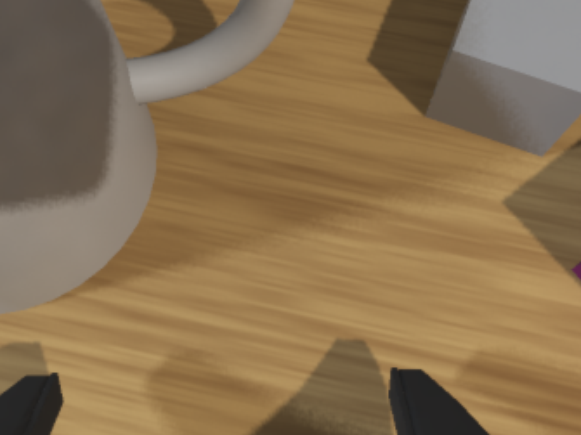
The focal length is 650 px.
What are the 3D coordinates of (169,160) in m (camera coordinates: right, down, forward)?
(-0.029, -0.014, 0.158)

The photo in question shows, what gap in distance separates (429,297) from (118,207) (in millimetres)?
71

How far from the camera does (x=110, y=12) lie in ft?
0.56

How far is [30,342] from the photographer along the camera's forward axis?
145 mm

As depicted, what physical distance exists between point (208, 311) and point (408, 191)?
55mm

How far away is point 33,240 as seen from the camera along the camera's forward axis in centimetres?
11.8

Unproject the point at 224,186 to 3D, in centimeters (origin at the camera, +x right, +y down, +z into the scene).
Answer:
(-1.6, -0.7, 15.6)

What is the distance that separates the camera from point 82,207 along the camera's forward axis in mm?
124

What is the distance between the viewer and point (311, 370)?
0.14 meters

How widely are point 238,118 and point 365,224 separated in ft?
0.14

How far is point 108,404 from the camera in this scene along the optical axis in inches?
5.54

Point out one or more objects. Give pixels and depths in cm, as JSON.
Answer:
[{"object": "mug", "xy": [19, 78], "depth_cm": 8.8}, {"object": "block", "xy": [528, 49], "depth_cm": 13.3}]

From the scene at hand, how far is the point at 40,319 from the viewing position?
0.15 metres

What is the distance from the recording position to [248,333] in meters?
0.14

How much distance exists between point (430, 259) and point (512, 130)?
0.04 meters
